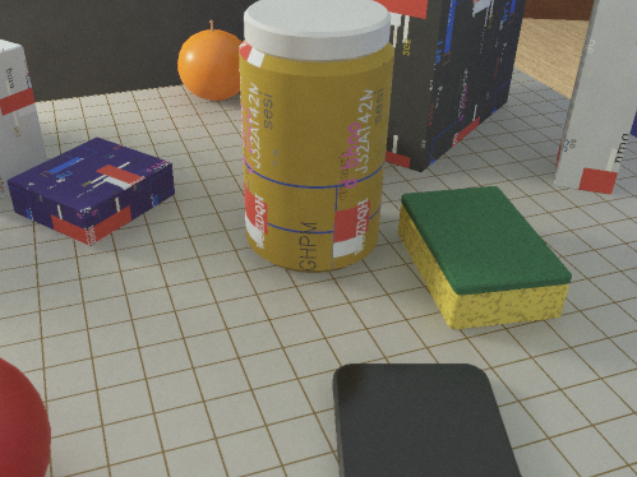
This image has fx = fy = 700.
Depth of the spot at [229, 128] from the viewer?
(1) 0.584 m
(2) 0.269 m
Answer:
(1)
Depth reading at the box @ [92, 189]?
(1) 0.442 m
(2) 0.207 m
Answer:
(1)
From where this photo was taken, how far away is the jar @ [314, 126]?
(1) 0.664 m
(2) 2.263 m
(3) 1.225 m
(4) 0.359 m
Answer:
(4)
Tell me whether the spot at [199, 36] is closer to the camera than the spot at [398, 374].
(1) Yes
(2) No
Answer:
(2)
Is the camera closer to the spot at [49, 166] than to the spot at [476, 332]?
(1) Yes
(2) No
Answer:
(2)
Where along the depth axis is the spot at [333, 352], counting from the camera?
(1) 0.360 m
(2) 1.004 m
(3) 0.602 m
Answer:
(1)
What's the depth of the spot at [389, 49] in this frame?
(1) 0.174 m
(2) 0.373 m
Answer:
(2)
